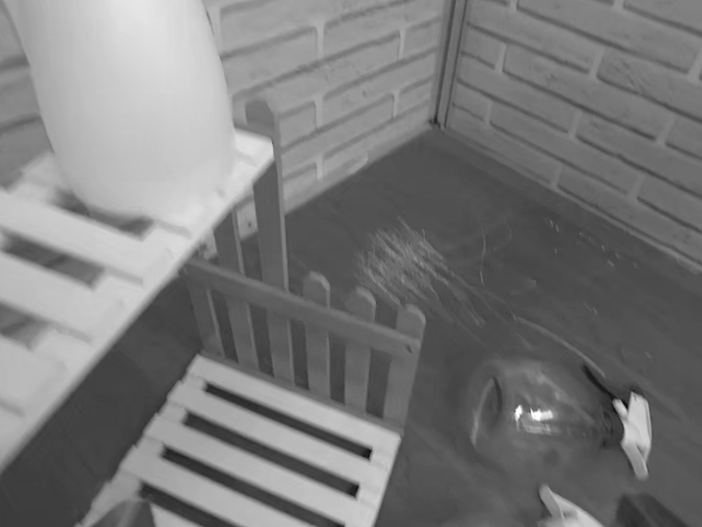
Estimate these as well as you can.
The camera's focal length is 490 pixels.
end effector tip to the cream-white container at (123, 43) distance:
18cm
